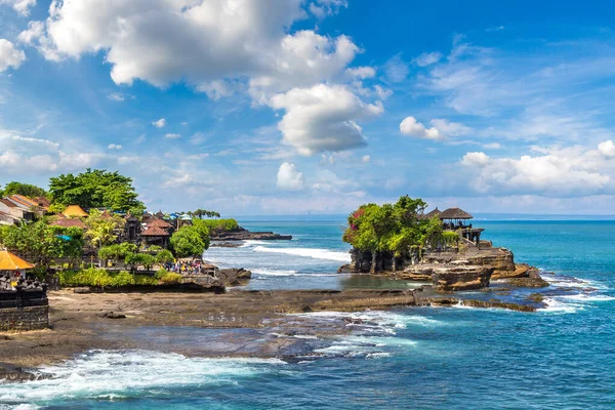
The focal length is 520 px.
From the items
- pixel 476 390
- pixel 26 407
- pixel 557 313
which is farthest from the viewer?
pixel 557 313

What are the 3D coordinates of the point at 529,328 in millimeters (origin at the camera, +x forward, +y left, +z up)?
(41969, -17978, -10006)

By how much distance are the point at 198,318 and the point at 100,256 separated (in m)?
20.9

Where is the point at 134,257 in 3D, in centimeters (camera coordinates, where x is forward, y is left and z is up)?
(5581, 1861, -569)

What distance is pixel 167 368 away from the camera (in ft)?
96.0

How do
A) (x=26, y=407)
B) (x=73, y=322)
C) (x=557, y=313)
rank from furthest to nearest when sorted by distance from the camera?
(x=557, y=313) → (x=73, y=322) → (x=26, y=407)

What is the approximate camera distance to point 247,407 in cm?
2459

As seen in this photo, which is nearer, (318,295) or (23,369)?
(23,369)

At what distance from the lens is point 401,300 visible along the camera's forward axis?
5138 centimetres

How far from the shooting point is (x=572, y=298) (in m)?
56.1

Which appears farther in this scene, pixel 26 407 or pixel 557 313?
pixel 557 313

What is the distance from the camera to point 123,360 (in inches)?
1197

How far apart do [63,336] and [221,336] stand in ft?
34.6

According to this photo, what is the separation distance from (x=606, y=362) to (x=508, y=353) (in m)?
5.86

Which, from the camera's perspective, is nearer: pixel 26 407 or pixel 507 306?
pixel 26 407

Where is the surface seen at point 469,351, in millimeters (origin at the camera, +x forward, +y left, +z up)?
(35062, -10996, -9886)

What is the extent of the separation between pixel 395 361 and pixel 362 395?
20.3 feet

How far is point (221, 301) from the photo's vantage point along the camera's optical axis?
162 feet

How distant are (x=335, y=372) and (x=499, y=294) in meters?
34.2

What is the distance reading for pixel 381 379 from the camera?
28.7m

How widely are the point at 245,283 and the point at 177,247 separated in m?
13.4

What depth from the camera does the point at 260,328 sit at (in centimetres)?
3972

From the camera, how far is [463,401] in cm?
2609
